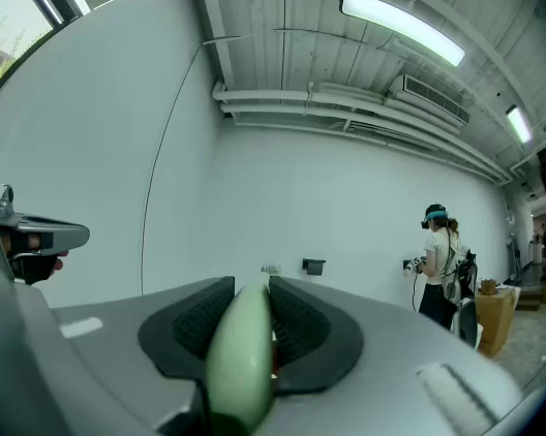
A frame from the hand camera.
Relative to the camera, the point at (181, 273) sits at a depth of 119.4cm.
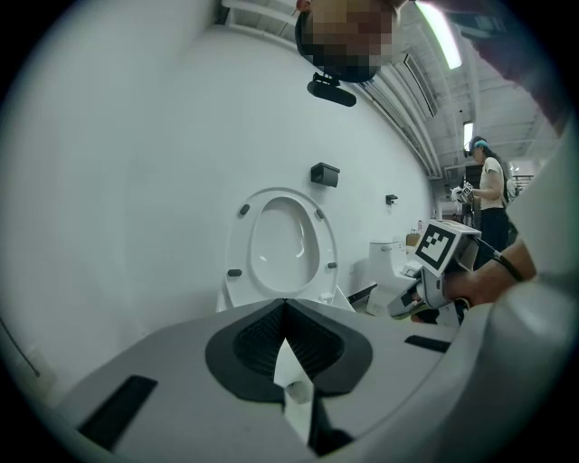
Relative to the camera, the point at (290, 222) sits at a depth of 47.0cm.
